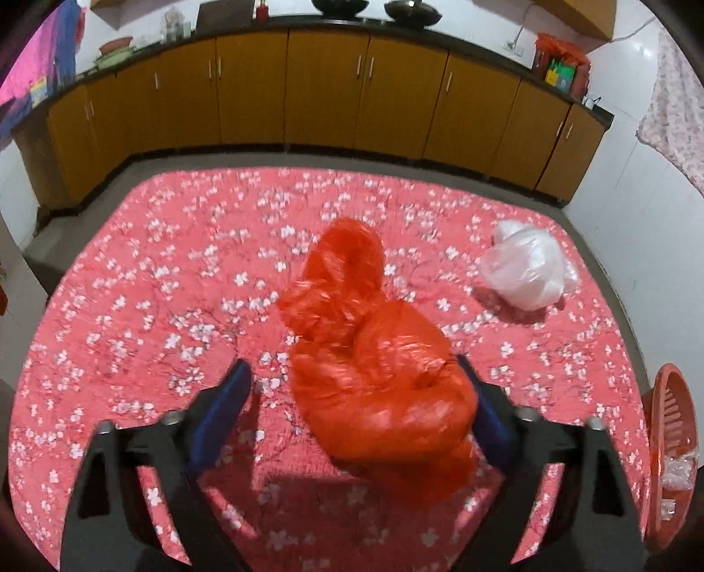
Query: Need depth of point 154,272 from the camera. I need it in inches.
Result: 6.2 in
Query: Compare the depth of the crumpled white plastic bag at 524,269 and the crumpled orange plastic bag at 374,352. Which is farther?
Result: the crumpled white plastic bag
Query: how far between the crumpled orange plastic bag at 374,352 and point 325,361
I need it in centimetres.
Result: 1.8 cm
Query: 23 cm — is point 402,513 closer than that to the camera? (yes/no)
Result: yes
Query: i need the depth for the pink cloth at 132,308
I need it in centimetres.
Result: 13.7 cm
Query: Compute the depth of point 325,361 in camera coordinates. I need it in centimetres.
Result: 9.2 cm
